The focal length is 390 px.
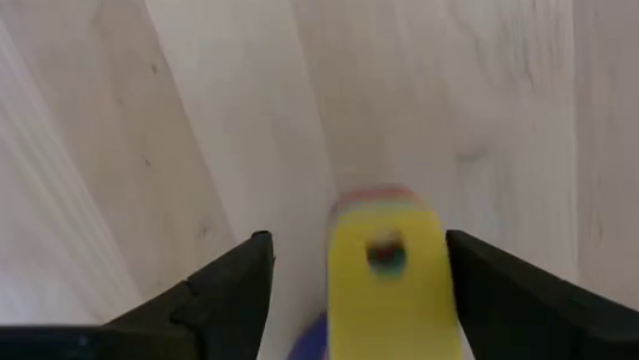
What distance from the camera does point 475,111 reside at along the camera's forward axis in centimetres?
13.7

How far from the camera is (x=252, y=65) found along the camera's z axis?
0.426 ft

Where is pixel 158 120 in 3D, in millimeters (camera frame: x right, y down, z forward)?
(-56, -21, 135)

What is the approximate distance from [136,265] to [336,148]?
0.306 feet

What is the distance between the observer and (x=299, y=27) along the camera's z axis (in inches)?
4.96

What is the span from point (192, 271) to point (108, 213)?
1.55 inches

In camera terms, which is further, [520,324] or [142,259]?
[142,259]

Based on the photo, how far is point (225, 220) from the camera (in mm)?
149

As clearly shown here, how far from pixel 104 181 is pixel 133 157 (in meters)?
0.015

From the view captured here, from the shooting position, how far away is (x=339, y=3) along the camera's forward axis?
0.124m

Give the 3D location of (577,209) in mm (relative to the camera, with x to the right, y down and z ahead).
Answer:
(102, 12, 151)

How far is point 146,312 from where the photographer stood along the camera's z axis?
0.061 meters

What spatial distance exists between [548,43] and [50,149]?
0.582 feet

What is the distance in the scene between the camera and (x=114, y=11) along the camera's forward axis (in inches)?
4.84

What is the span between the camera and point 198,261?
0.509ft

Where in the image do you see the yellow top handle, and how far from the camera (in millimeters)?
[390, 310], 87 millimeters

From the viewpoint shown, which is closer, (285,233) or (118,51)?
(118,51)

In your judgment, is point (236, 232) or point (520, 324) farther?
point (236, 232)
